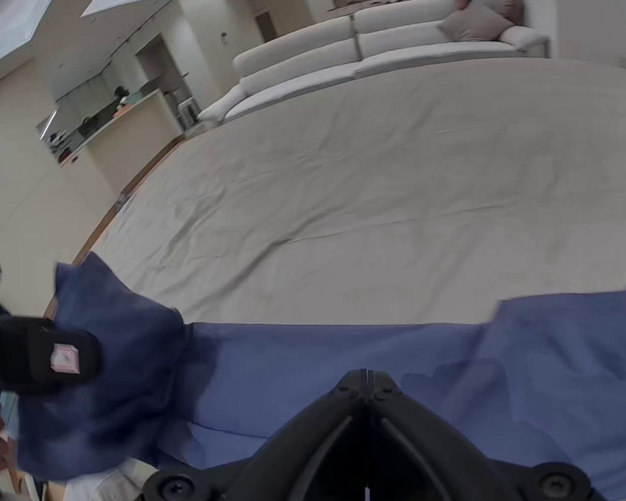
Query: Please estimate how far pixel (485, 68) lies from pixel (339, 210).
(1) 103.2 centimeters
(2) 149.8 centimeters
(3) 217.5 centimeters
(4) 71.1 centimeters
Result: (4)
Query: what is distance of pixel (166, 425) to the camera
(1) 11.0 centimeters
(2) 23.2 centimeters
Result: (2)
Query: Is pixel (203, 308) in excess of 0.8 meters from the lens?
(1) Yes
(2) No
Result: (2)
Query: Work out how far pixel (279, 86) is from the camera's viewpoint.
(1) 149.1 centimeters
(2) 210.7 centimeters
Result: (2)
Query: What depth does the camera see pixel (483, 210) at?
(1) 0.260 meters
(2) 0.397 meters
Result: (1)
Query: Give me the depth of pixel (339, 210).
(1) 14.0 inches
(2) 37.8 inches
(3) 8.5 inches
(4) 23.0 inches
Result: (1)
